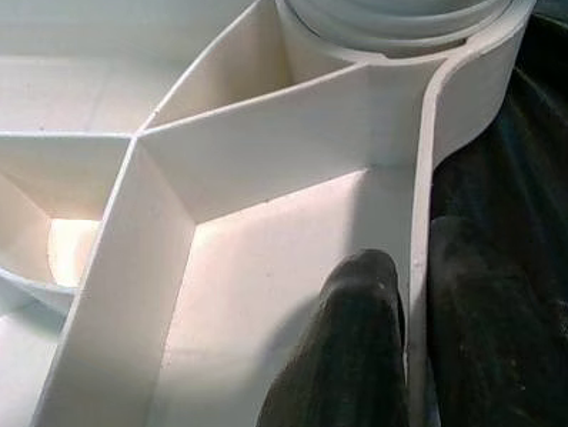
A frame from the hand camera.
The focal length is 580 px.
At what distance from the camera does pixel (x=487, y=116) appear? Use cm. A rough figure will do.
Around 14 cm
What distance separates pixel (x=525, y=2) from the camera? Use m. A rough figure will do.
Around 0.12 m
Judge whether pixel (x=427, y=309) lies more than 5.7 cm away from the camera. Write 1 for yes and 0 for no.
1
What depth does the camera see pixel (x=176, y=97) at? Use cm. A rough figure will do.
Around 15 cm
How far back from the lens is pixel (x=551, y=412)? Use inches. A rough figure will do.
Around 2 in
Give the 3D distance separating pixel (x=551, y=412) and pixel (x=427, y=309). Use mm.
Around 27 mm
